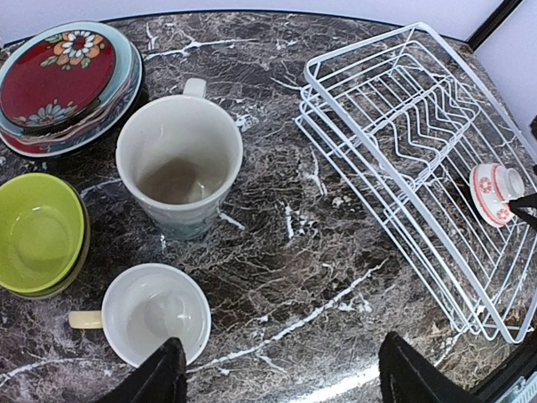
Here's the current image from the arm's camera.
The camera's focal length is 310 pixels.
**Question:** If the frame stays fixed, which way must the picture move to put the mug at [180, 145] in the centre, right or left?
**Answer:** right

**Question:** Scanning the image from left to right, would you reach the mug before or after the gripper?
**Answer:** before

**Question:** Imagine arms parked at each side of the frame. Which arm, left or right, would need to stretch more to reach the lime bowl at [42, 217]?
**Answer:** right

